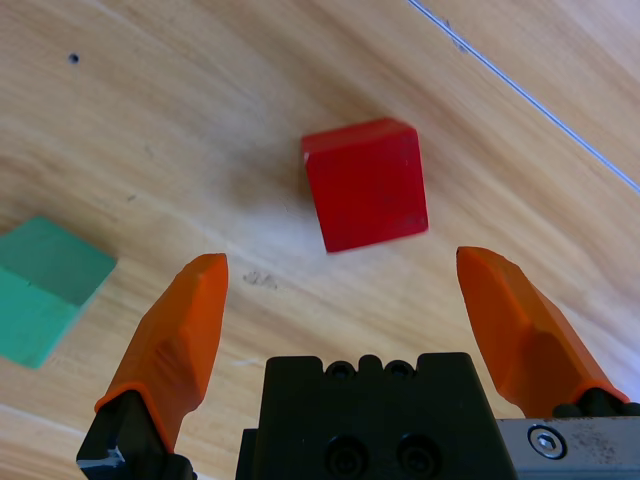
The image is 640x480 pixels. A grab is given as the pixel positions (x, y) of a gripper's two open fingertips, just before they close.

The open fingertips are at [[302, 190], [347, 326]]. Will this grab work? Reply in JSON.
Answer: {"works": false, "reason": "finger_hits_object"}

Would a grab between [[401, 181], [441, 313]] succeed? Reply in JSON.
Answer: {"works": false, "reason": "finger_hits_object"}

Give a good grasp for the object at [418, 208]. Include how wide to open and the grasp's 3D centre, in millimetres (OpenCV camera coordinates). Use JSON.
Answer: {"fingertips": [[285, 191], [428, 158]], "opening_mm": 63, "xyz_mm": [16, -29, 170]}

